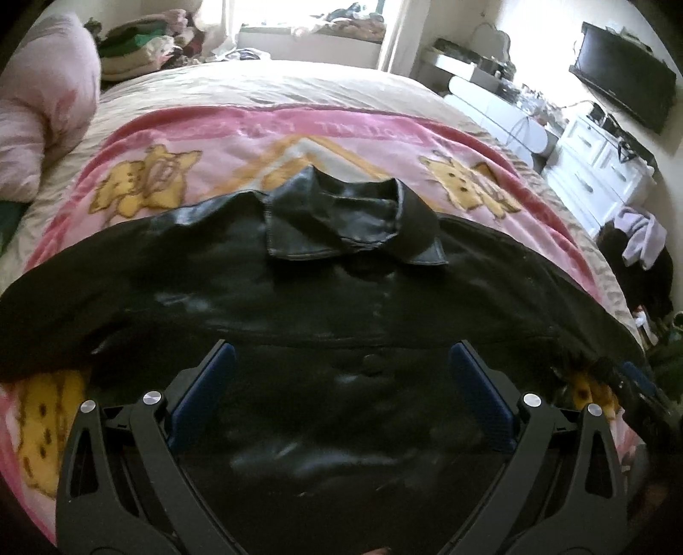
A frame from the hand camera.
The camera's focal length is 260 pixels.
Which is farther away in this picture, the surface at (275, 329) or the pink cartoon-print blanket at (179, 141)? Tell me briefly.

I think the pink cartoon-print blanket at (179, 141).

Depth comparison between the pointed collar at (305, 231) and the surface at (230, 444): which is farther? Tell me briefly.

The pointed collar at (305, 231) is deeper.

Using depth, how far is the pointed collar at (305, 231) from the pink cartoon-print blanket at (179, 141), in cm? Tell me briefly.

Best guess: 36.1 cm.

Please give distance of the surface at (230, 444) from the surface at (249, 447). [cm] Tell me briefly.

Somewhere around 1.3 cm.

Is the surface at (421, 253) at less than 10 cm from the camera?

No

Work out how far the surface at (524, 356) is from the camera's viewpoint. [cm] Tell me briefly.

Approximately 20.7 cm.

